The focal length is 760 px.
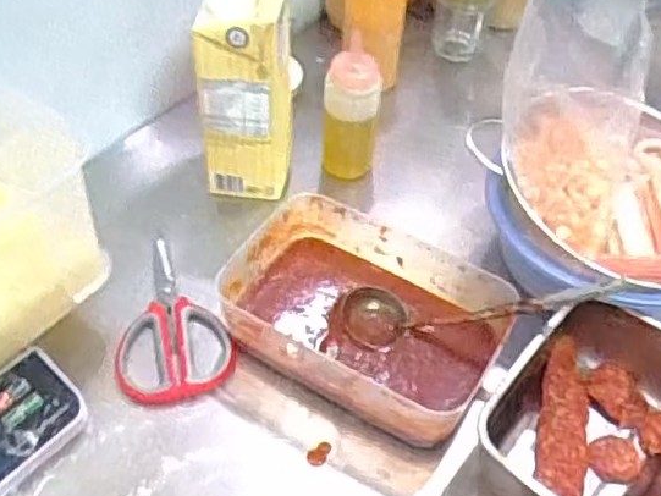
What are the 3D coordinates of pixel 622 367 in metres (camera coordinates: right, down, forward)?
(0.236, 0.096, 0.613)

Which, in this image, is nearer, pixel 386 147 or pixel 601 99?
pixel 601 99

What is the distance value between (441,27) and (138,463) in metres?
0.61

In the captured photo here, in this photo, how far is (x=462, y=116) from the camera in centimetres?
86.6

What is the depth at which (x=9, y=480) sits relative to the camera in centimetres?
54.4

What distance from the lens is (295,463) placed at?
57.1cm

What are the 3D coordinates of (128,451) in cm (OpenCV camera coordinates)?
(-15.2, 15.3, 56.9)

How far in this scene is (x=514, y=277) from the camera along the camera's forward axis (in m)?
0.66

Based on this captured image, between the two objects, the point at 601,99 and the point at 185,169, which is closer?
the point at 601,99

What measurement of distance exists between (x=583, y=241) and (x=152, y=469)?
1.261 feet

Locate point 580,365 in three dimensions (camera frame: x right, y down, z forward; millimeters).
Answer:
(208, 98, 631)

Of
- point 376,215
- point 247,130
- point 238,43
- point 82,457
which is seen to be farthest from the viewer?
point 376,215

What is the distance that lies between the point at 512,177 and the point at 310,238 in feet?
0.62

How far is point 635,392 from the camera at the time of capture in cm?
60.3

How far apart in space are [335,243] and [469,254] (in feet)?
0.49

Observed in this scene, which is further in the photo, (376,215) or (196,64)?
(376,215)

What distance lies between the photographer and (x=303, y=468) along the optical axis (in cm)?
56.8

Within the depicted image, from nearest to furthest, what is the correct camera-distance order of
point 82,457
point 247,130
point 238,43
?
point 82,457 < point 238,43 < point 247,130

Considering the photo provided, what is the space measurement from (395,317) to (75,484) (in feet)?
0.91

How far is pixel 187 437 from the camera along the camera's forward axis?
578 mm

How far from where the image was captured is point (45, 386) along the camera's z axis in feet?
1.87

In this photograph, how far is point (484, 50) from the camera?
0.92 m

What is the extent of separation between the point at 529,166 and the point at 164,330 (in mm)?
335
